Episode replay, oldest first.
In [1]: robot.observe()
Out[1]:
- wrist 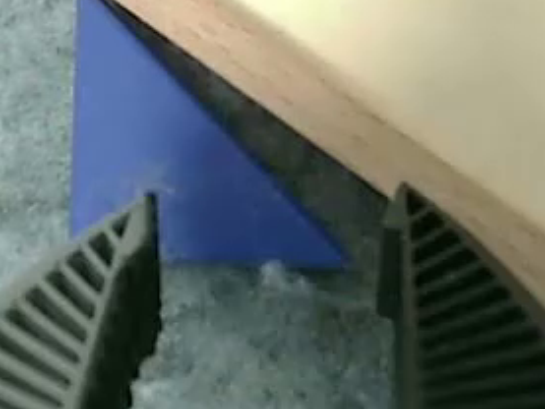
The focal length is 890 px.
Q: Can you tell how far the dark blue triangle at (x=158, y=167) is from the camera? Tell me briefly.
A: Close to 5.6 in.
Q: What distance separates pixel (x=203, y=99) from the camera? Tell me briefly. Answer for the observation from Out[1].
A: 5.8 in from the camera.
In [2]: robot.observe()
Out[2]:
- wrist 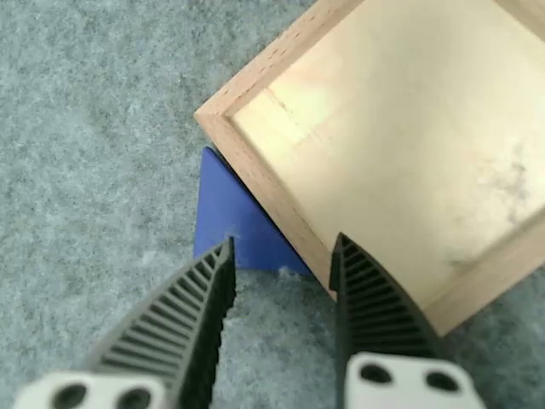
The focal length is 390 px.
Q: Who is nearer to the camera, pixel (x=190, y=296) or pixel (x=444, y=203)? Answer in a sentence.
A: Pixel (x=190, y=296) sits closer.
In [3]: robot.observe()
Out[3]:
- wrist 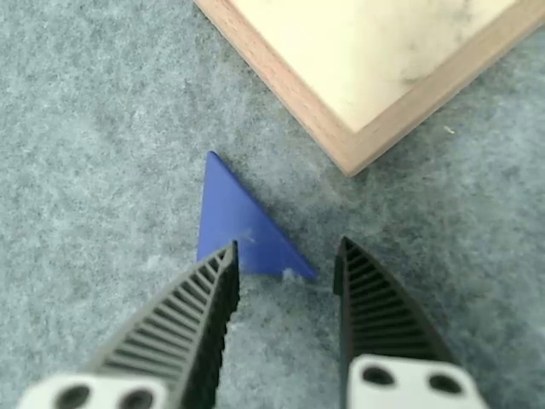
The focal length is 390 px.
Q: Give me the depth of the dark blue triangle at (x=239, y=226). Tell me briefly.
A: Looks like 5.6 in.
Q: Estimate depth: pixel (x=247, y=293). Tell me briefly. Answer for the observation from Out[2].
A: 5.7 in, roughly.
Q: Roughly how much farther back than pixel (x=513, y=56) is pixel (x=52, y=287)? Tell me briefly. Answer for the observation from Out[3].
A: About 1.5 in further away.
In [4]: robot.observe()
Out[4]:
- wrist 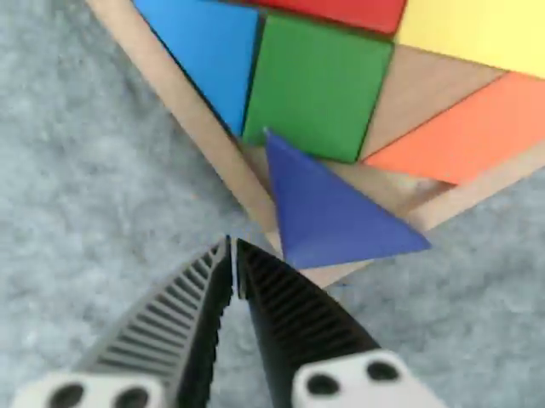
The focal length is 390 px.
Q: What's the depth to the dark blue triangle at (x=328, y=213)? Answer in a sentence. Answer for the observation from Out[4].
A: Its depth is about 4.4 in.
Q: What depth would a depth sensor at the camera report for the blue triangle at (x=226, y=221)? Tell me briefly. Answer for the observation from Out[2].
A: 5.6 in or so.
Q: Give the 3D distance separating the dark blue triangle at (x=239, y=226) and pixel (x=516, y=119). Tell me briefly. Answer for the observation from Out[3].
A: approx 4.0 in
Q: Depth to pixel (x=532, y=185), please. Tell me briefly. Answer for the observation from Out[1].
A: Roughly 5.4 in.
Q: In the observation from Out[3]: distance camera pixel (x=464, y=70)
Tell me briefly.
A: About 4.8 in from the camera.
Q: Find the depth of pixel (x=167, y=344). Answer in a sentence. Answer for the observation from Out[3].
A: I'd estimate 3.4 in.
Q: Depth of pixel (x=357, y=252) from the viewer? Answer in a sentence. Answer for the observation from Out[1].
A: The camera is 5.6 in from pixel (x=357, y=252).
